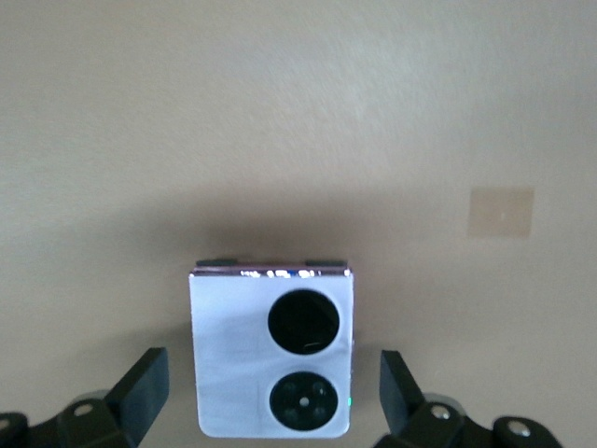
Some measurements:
Question: How far away does the phone seen at (233, 355) sit from the point where this was shot?
Answer: about 143 mm

Question: point (263, 93) vs point (557, 427), which is further away
Answer: point (557, 427)

Question: how far away is point (337, 389) from the camera in this shot
Answer: about 143 mm

Question: How far back from the lens is point (352, 32)?
Answer: about 156 mm

